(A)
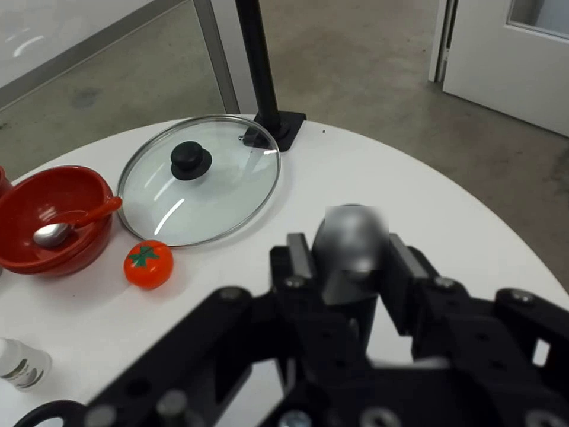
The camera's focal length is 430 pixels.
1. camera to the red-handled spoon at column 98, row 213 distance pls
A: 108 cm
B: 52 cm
B
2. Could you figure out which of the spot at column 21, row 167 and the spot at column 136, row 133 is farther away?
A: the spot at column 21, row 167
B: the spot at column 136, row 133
A
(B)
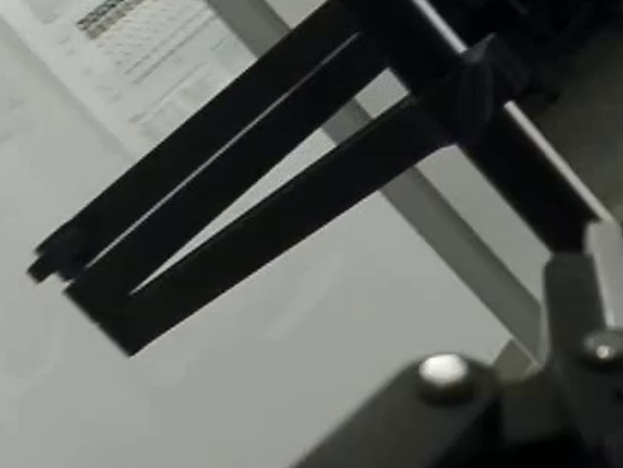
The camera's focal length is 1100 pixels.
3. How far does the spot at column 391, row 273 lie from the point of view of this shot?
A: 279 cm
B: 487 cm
A
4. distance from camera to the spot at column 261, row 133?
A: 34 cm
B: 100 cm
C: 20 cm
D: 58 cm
D
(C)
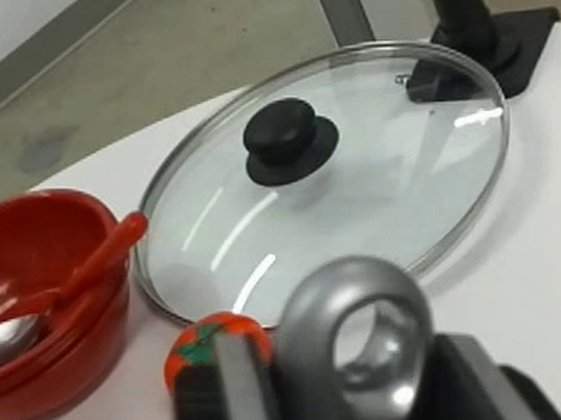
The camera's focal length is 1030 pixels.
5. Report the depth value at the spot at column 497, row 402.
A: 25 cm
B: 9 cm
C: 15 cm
C
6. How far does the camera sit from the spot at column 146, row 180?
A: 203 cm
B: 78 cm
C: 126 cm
B
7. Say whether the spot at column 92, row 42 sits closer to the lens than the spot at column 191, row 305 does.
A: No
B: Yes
A
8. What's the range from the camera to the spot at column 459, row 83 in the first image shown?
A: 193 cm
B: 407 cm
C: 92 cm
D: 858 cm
A
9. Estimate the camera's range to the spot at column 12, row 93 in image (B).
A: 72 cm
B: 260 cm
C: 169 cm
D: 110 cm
B
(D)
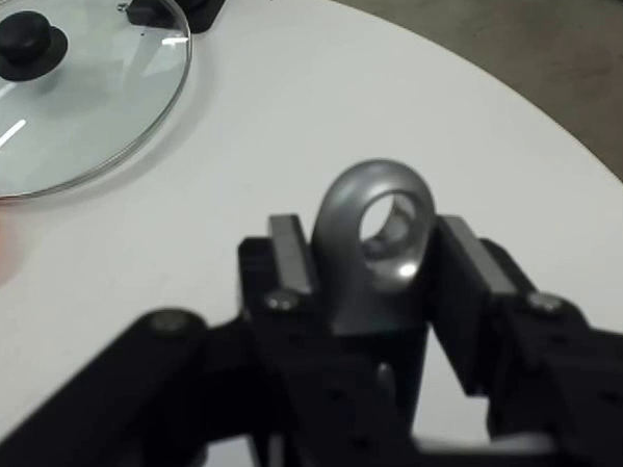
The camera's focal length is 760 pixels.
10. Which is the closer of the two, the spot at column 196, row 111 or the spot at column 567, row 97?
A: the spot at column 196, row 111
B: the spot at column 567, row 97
A
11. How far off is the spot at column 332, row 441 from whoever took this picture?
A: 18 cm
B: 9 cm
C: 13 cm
B
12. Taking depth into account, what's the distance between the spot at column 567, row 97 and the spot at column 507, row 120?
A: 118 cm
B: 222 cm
A
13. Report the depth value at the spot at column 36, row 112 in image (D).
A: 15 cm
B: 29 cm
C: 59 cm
C
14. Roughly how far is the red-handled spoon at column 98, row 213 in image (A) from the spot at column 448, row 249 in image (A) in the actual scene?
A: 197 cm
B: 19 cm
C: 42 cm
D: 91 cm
C
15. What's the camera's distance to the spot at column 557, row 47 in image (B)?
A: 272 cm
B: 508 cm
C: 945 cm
B
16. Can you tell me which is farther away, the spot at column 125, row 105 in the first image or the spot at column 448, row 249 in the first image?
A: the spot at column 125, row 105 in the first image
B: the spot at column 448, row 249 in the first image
A
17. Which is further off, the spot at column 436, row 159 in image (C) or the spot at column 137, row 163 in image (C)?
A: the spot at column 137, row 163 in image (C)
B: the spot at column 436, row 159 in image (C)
A
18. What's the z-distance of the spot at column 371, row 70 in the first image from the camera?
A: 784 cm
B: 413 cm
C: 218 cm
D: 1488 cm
C
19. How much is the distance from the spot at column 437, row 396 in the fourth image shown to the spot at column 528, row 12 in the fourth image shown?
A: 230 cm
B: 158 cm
B
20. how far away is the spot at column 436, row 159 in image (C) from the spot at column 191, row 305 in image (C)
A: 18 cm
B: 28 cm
A
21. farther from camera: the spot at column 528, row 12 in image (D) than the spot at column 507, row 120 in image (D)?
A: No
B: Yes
B
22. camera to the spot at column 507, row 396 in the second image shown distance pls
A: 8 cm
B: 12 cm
B
